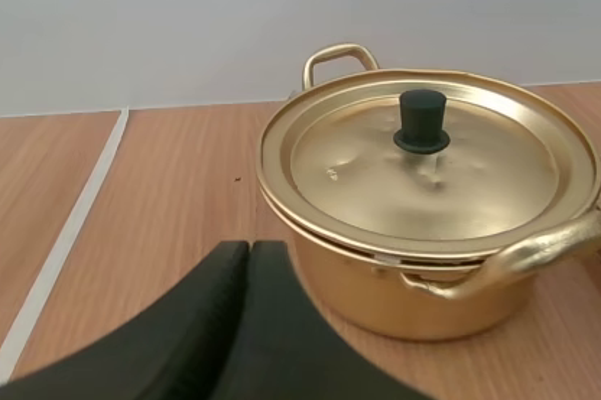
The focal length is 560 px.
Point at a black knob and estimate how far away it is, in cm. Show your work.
Pixel: (424, 120)
Edge pixels: (421, 88), (421, 153)
Apparent span = 153 - 88 = 65 px
Real span ≈ 3.3 cm
Depth = focal length · real span / apparent span = 560 · 3.3 / 65 = 28.4 cm
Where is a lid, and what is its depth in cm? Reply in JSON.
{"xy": [489, 171], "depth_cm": 26.5}
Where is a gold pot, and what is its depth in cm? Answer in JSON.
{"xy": [418, 288], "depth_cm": 22.9}
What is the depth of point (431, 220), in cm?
24.2
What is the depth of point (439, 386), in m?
0.250
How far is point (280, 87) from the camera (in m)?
0.493
